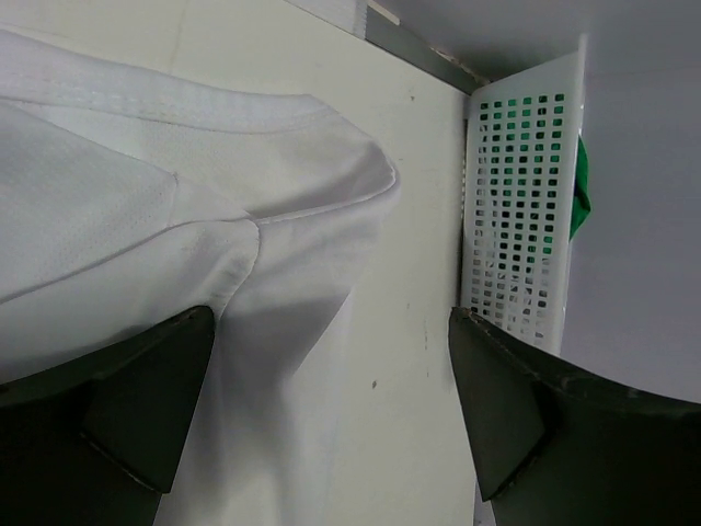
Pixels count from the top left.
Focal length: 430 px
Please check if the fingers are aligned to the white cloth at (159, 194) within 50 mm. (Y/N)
N
